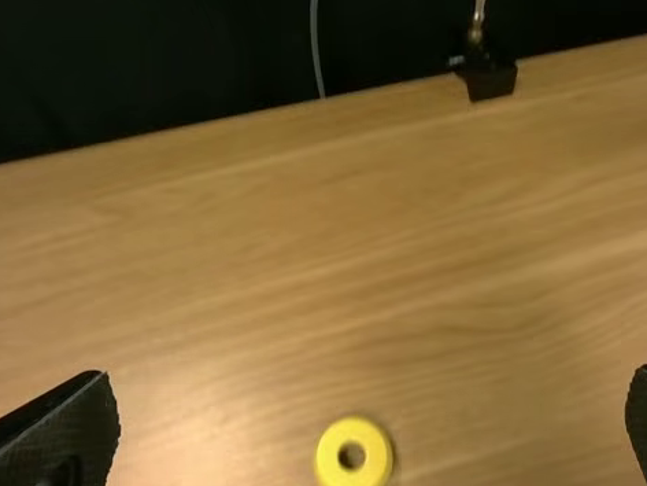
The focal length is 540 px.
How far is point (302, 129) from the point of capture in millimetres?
504

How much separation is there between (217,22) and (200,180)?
189 millimetres

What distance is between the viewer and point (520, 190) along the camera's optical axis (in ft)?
1.457

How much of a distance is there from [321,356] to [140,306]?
14.4 centimetres

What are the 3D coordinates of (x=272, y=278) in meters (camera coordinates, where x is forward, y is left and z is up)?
(0.422, 0.039, -0.026)

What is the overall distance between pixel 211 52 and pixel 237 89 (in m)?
0.058

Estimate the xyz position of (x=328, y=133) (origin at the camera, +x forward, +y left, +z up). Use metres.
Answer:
(0.498, -0.005, 0.102)

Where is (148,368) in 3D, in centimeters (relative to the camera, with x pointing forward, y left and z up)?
(39.1, 12.2, -8.7)

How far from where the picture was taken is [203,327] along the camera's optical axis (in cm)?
40.4

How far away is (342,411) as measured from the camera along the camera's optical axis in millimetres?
362

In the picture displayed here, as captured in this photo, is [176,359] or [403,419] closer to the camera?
[403,419]

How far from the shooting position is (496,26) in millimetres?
635

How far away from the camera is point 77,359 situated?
0.401 metres

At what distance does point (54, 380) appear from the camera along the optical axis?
394 mm

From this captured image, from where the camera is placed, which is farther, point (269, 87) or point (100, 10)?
point (269, 87)

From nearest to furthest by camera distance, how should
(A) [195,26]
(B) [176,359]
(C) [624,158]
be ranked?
(B) [176,359]
(C) [624,158]
(A) [195,26]

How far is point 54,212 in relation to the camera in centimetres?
47.7

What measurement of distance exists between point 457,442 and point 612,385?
0.370 ft

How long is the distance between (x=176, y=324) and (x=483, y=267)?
235 millimetres

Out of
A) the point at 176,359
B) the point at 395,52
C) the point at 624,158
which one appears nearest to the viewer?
the point at 176,359

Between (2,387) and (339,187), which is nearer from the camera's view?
(2,387)

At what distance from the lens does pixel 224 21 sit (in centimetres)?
55.5

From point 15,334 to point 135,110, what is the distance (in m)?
0.306
